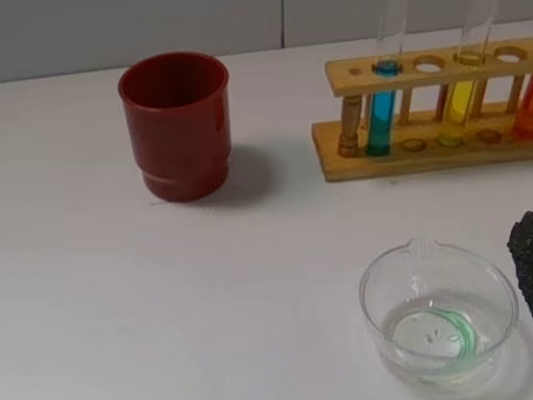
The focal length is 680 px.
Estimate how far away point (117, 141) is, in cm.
60.3
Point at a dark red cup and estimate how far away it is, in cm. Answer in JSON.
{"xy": [173, 85], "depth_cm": 53.8}
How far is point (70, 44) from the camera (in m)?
0.68
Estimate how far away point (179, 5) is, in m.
0.66
